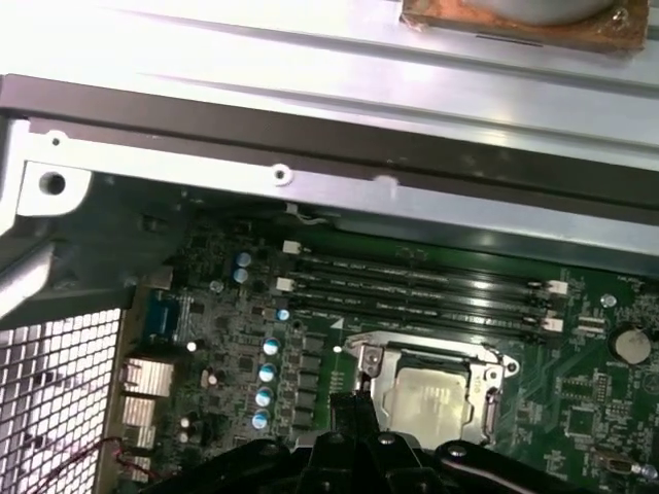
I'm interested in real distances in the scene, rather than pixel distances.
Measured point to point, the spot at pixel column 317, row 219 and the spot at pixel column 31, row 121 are 14 centimetres apart.
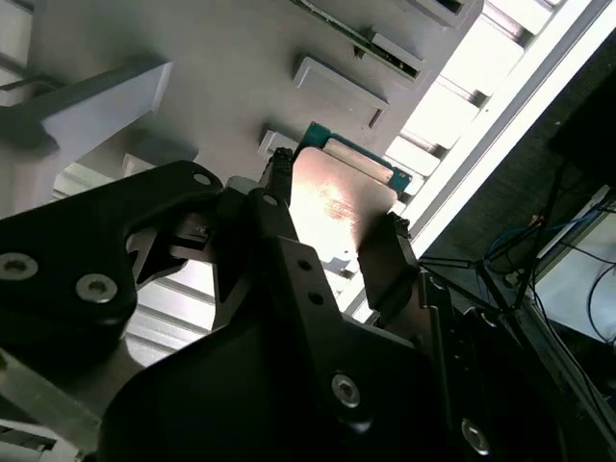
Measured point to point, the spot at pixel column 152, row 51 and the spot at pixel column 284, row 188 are 16 centimetres apart.
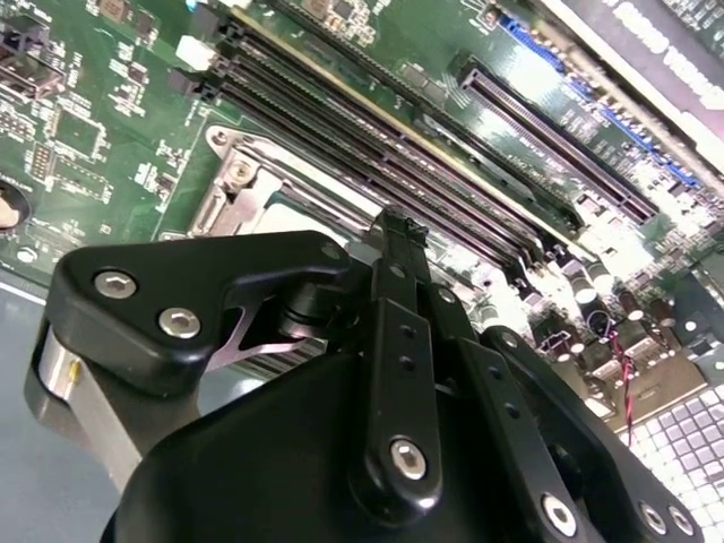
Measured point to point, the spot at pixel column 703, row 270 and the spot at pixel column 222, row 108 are 20 centimetres apart.
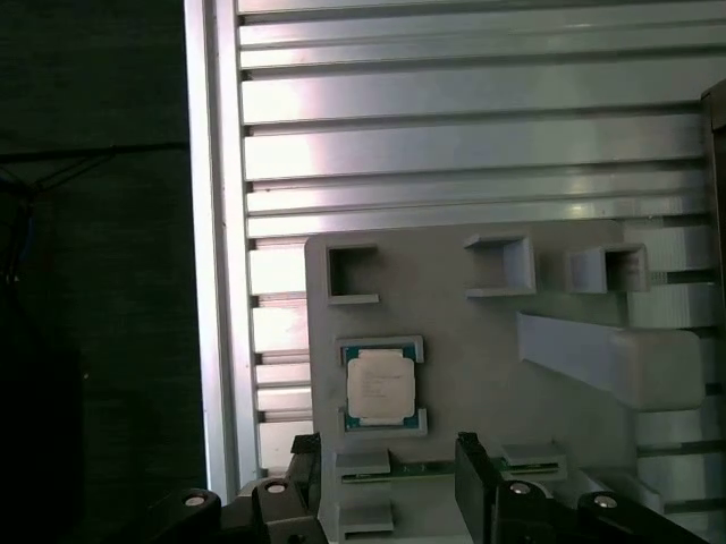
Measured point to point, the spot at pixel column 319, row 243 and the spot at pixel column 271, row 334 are 7 centimetres apart.
